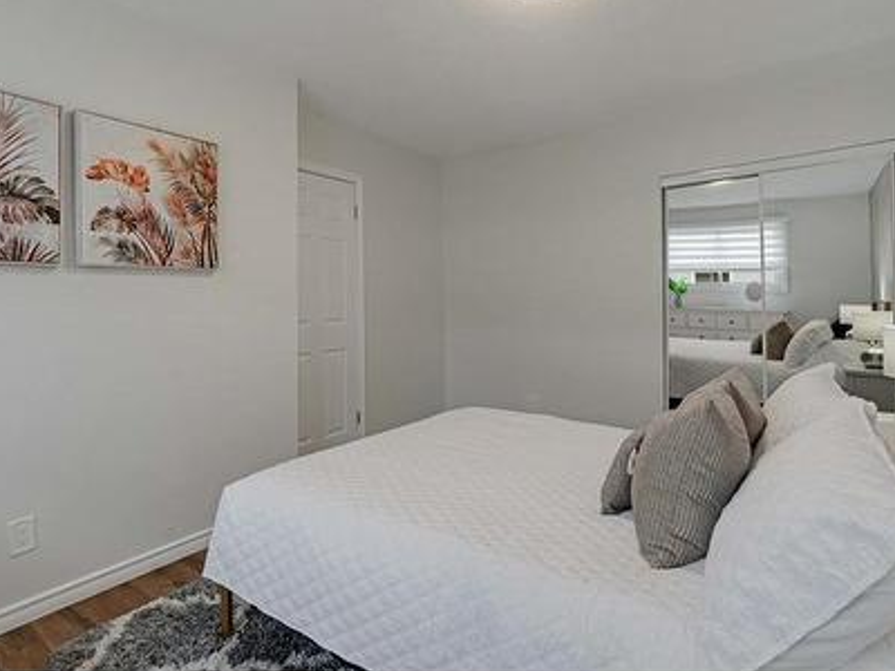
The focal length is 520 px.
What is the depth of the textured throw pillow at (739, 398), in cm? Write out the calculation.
Opposite edges: (685, 396), (762, 434)
Physical span ≈ 23.3 cm
Apparent span = √((762 - 685)² + (434 - 396)²) = 86 px
Depth = focal length × physical span / apparent span = 520 × 23.3 / 86 = 140.9 cm
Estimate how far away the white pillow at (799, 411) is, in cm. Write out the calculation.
Opposite edges: (756, 456), (847, 394)
Physical span ≈ 30.2 cm
Apparent span = √((847 - 756)² + (456 - 394)²) = 110 px
Depth = focal length × physical span / apparent span = 520 × 30.2 / 110 = 142.8 cm
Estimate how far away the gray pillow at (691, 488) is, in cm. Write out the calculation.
Opposite edges: (728, 393), (643, 558)
Physical span ≈ 41.6 cm
Apparent span = √((728 - 643)² + (558 - 393)²) = 186 px
Depth = focal length × physical span / apparent span = 520 × 41.6 / 186 = 116.3 cm
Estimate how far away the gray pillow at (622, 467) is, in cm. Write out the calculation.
Opposite edges: (629, 432), (615, 515)
Physical span ≈ 22.2 cm
Apparent span = √((629 - 615)² + (515 - 432)²) = 84 px
Depth = focal length × physical span / apparent span = 520 × 22.2 / 84 = 137.4 cm
